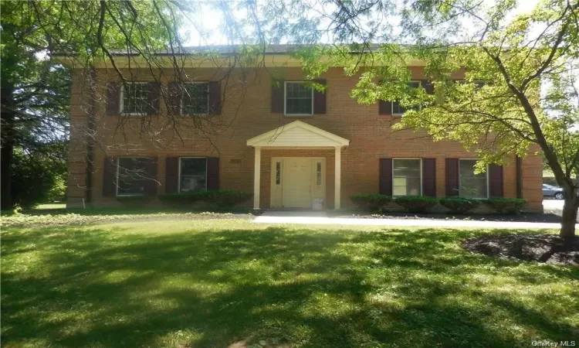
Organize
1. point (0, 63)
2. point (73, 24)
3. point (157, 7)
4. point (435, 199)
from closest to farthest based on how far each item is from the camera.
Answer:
point (157, 7) → point (73, 24) → point (0, 63) → point (435, 199)

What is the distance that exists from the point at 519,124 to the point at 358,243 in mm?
4383

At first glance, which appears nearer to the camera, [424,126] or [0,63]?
[424,126]

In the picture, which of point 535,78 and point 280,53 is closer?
point 535,78

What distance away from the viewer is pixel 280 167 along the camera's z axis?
1539 centimetres

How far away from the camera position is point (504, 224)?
411 inches

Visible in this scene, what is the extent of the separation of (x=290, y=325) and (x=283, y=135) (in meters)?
10.8

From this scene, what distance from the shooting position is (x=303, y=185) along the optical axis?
15320mm

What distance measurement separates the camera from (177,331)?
317 centimetres

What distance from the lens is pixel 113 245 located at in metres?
6.63

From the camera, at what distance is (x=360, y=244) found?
6.73 m

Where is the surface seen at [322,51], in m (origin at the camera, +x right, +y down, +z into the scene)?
(0.58, -2.15, 6.44)

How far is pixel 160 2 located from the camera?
650 centimetres

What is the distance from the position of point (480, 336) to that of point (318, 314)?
1394 mm

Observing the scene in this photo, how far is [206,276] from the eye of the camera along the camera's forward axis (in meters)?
4.73

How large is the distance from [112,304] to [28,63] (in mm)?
10329

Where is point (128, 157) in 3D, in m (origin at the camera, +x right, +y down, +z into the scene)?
(-6.62, -0.68, 15.05)

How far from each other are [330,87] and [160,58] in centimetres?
894

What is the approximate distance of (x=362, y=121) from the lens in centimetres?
1496

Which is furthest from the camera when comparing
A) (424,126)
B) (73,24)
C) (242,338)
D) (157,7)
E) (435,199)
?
(435,199)

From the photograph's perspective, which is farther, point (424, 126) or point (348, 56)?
point (424, 126)

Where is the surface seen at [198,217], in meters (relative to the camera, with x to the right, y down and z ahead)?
(-2.75, 1.32, 11.12)

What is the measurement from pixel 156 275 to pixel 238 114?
11274 mm
